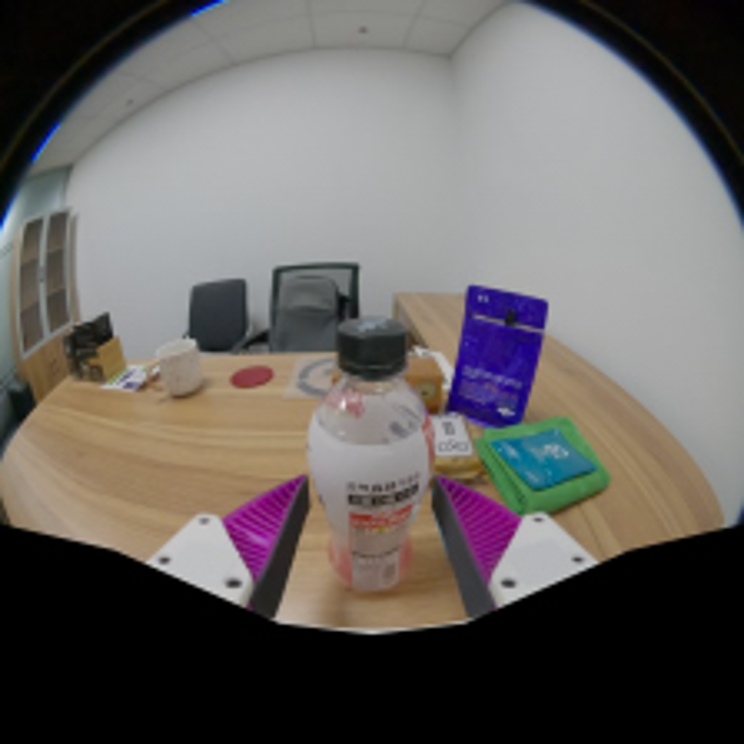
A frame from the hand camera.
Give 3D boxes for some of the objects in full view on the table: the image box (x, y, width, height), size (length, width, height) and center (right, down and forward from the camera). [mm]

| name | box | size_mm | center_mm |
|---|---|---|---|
| plastic bottle | [309, 319, 126, 272] | [59, 34, 209] | [0, 82, 153] |

